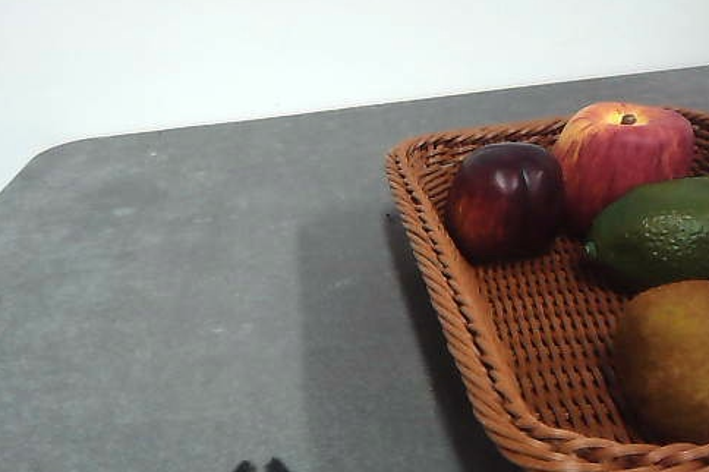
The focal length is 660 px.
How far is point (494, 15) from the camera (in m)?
0.653
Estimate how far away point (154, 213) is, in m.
0.532
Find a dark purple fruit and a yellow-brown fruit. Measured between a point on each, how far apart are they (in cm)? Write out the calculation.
Dark purple fruit: at (506, 200), depth ≈ 34.6 cm
Yellow-brown fruit: at (671, 359), depth ≈ 23.6 cm
Gap in the image plane ≈ 7.9 cm
Depth gap = 34.6 - 23.6 = 11.0 cm
Total distance = √(gap in the image plane² + depth gap²) = √(7.9² + 11.0²) = 13.5 cm
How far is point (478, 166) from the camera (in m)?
0.357
